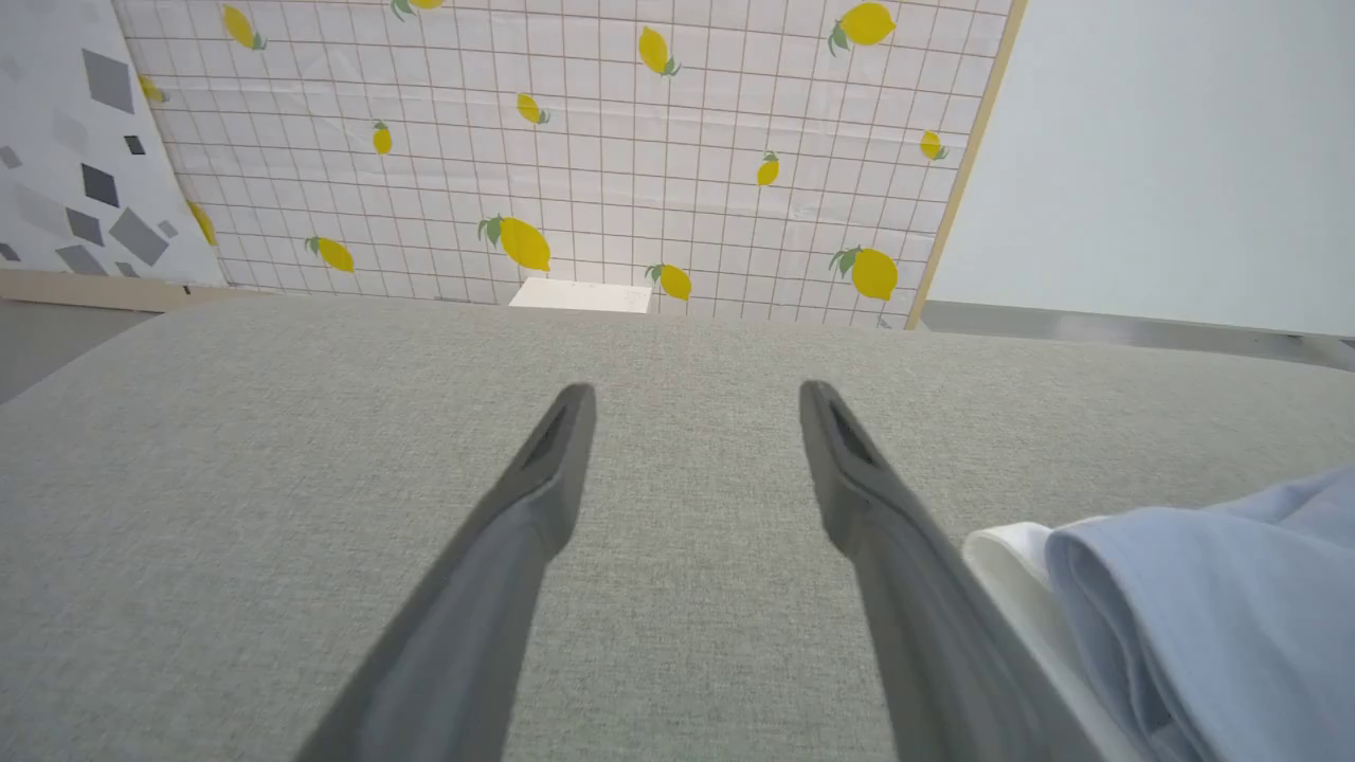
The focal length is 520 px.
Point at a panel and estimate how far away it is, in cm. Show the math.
Location: (594, 159)
Edge pixels: (173, 164), (962, 164)
Size in pixels = 962 - 173 = 789 px
Actual size ~ 126.0 cm
Distance from the camera = focal length * actual size / size in pixels = 520 * 126.0 / 789 = 83.0 cm
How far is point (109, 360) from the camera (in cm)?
30.7
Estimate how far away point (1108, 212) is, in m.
0.975
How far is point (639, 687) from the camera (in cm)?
16.2
